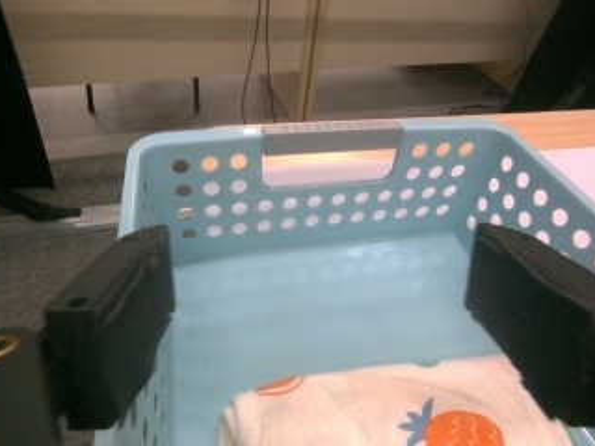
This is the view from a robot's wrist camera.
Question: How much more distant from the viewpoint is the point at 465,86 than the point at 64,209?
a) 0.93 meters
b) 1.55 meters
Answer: a

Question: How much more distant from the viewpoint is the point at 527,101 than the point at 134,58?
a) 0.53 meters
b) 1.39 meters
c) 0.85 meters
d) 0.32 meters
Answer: d

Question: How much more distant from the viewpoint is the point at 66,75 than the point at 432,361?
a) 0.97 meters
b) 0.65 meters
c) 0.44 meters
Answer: a

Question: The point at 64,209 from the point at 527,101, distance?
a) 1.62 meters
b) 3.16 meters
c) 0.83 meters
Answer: a

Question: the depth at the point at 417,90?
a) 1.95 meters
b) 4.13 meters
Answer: a

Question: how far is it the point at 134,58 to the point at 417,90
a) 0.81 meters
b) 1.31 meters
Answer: b

